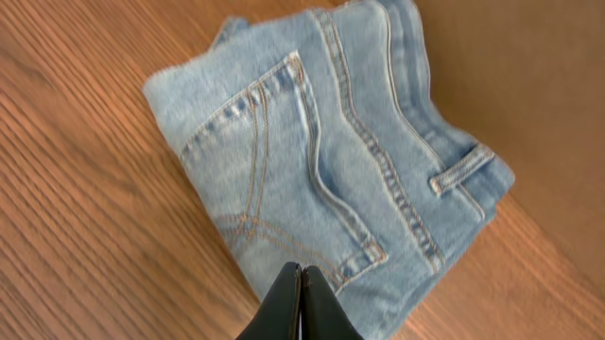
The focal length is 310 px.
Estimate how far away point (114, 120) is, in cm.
22.8
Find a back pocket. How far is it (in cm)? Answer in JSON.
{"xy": [285, 221], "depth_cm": 18.9}
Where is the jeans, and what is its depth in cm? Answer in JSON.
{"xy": [347, 187], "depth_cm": 20.0}
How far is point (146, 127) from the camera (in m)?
0.232
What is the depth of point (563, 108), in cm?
20.2
